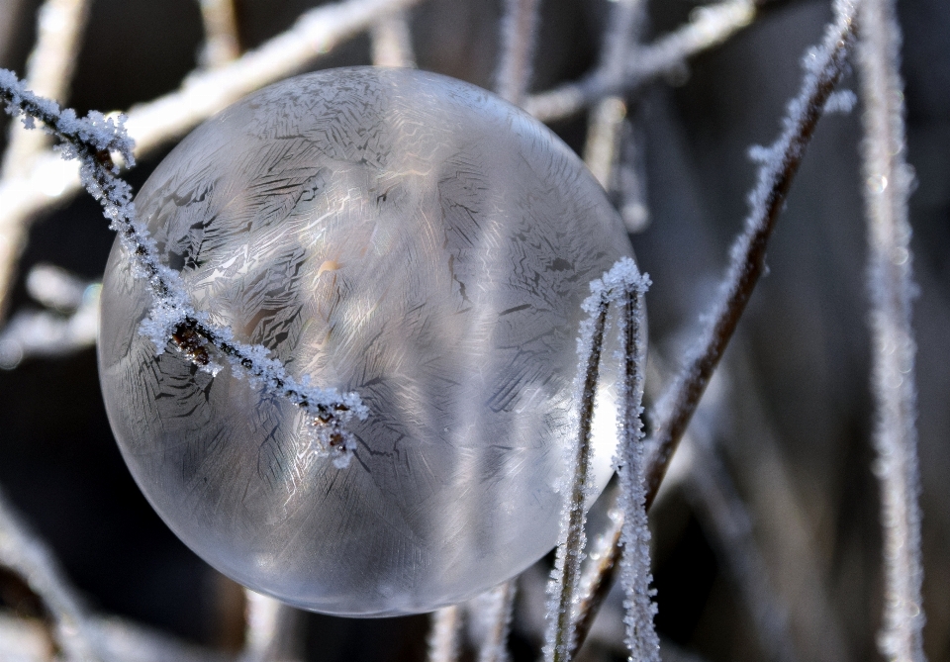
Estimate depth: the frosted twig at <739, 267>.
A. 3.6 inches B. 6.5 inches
A. 3.6 inches
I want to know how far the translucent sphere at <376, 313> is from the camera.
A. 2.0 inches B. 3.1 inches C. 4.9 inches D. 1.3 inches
B. 3.1 inches
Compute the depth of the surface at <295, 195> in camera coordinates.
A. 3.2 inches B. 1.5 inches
A. 3.2 inches
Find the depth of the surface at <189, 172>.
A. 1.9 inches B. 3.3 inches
B. 3.3 inches
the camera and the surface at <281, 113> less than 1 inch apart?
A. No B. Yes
A. No
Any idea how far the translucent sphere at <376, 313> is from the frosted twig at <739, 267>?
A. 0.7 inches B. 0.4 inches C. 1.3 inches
C. 1.3 inches
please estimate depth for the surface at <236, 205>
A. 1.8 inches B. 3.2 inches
B. 3.2 inches
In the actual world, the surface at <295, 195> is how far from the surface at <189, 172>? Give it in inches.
0.4 inches.
